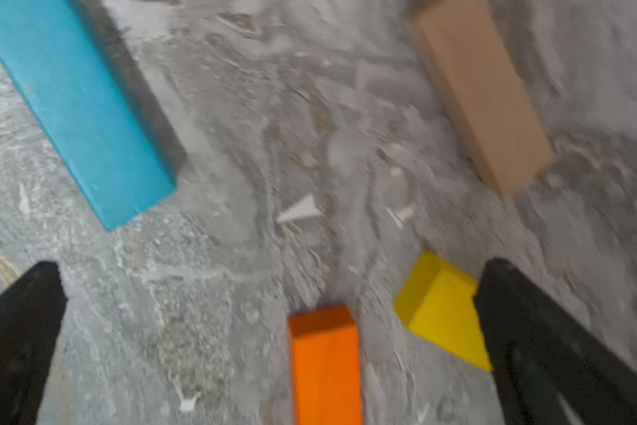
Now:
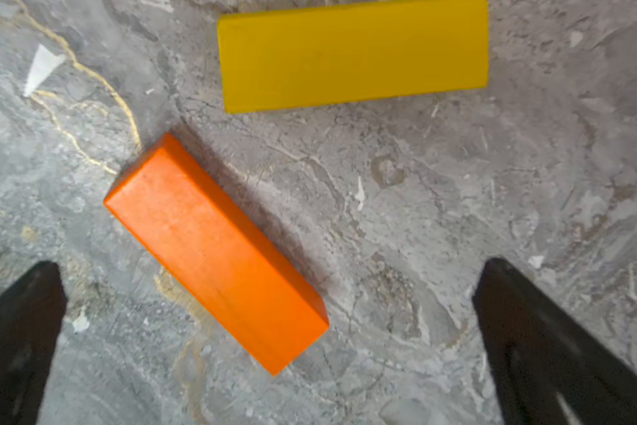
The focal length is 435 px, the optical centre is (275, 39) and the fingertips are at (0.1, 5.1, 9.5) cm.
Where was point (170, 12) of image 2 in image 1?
[398, 227]
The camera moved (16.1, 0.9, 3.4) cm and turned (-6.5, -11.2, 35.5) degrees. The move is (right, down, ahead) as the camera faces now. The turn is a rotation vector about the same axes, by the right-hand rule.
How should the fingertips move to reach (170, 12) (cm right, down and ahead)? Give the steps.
Same point in image 1: (398, 227)
Lens distortion: small
Corrected for the turn = (398, 227) rotated by (6.5, 11.2, -35.5) degrees = (566, 51)
Disparity in x = 566 - 170 = 396 px
Pixels from centre = 566 - 275 = 291 px
Depth = (focal length × move right - pixels from centre × move ahead) / disparity = (435 × 16.1 - 291 × 3.4) / 396 = (7003.5 - 989.4) / 396 = 6014.1 / 396 = 15.2 cm
Right of the camera = (x - centre x) × depth / focal length = (170 - 275) × 15.2 / 435 = -3.7 cm
Down from the camera = (y - centre y) × depth / focal length = (12 - 39) × 15.2 / 435 = -0.9 cm
Offset = (right, down, depth) - fingertips = (-3.7, -0.9, 15.2) - (0.1, 5.1, 9.5) = (-3.8, -6.0, 5.7) cm
If I closed now, would that point be between the fingertips? no
